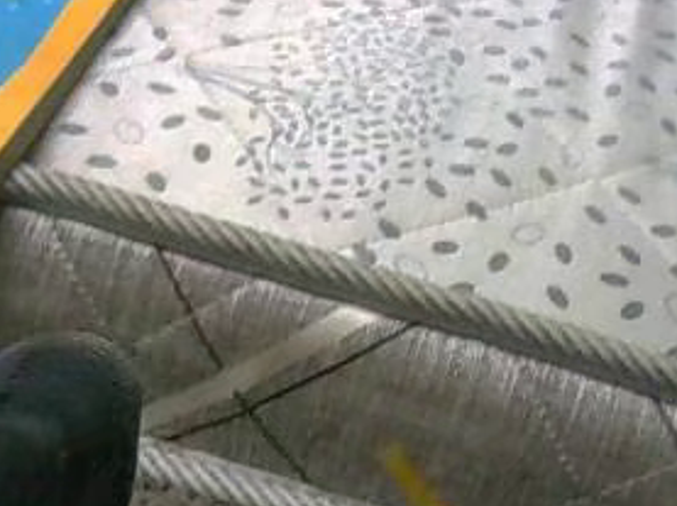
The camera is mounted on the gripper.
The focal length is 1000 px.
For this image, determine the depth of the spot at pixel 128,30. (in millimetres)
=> 344 millimetres
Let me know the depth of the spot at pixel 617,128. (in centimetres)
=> 34 centimetres
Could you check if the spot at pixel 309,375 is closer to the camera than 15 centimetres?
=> no
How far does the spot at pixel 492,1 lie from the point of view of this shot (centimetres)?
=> 38 centimetres
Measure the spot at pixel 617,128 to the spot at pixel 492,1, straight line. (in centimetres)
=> 8 centimetres
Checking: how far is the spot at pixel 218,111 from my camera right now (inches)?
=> 13 inches
